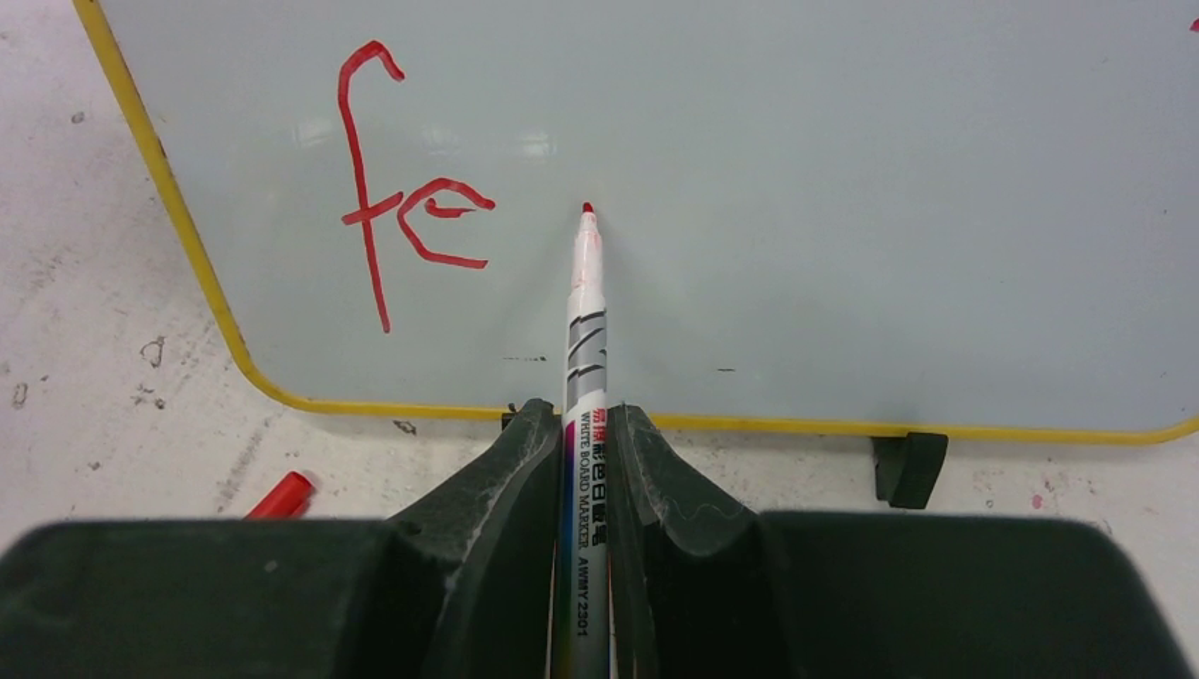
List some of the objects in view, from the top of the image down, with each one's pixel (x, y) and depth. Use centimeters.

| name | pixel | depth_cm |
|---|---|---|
| whiteboard | [969, 218] | 17.1 |
| red marker cap | [289, 498] | 23.8 |

